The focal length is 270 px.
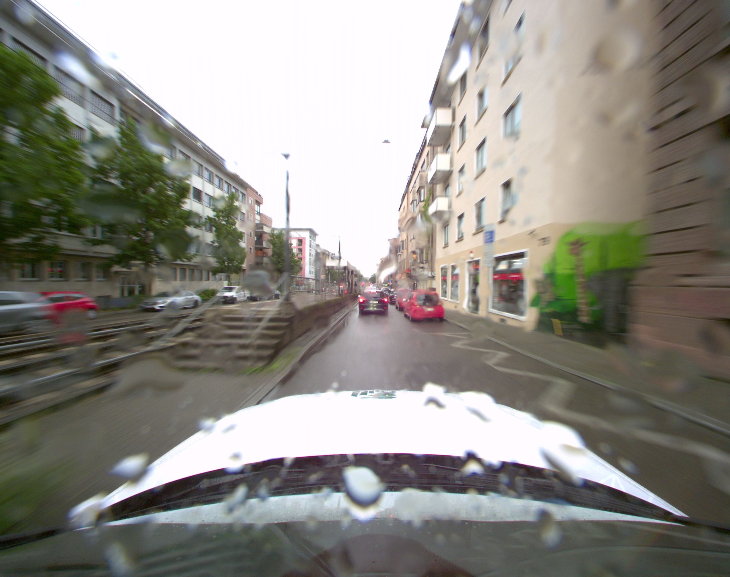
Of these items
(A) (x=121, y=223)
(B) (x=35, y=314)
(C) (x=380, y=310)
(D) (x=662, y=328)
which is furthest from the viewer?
(A) (x=121, y=223)

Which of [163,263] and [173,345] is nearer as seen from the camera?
[173,345]

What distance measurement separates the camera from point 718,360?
4298 mm

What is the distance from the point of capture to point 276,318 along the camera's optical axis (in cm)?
670

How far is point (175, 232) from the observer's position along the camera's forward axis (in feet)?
62.1

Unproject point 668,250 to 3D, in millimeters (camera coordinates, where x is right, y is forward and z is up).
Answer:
(5556, 5092, 676)

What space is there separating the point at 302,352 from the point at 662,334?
7154 millimetres

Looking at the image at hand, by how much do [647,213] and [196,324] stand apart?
579 inches

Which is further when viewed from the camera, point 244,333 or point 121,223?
point 121,223

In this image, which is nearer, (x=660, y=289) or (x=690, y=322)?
(x=690, y=322)

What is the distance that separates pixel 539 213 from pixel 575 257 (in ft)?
5.90

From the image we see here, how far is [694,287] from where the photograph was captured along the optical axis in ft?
15.2

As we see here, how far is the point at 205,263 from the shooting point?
112 ft

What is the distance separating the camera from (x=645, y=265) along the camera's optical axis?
551 centimetres

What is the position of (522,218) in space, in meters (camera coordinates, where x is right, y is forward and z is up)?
(5.72, 10.28, 2.54)

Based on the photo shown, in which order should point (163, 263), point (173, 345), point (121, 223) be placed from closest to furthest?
point (173, 345), point (121, 223), point (163, 263)

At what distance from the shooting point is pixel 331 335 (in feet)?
29.9

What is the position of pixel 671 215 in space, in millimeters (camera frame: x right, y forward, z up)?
(5568, 5050, 1301)

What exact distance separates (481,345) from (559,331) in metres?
3.14

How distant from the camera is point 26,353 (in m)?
6.37

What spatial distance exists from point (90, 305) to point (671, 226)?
21.7 meters

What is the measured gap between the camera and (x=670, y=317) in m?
5.00

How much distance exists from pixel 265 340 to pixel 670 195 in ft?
27.3
